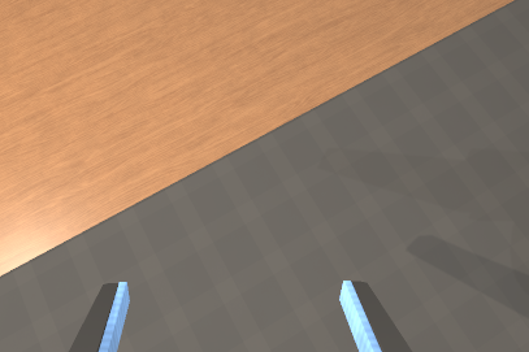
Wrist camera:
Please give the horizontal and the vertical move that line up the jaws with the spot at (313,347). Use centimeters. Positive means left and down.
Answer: -4.7, 9.2
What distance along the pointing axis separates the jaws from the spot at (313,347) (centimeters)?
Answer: 4.4
